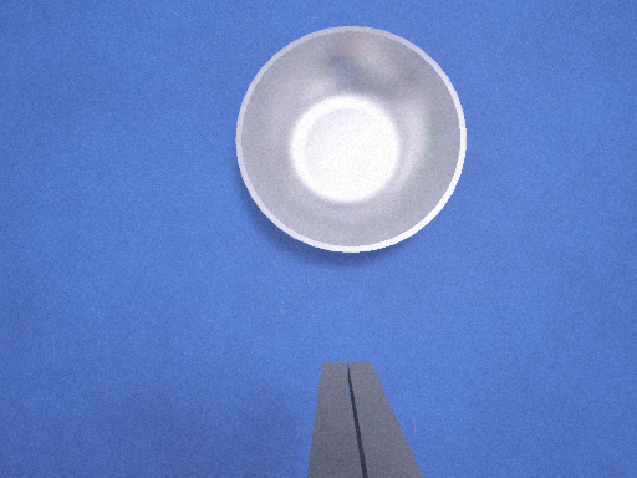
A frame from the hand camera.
Q1. Estimate how far the spot at pixel (x=506, y=337) lies from the bowl @ (x=351, y=138) in the physical scene. [inches] Reply in plain English.
A1. ~6.0 in

Q2. How far from the camera would you say the bowl @ (x=351, y=138) is, in inches? Reply in plain English.
A2. That's 9.7 in.

Q3. Checking: how far is the spot at pixel (x=584, y=263) from my camera right now, in inches? Reply in plain English.
A3. 9.6 in, roughly.

Q4. the depth at the spot at pixel (x=18, y=413), in inches? Reply in plain English.
A4. 9.7 in from the camera.

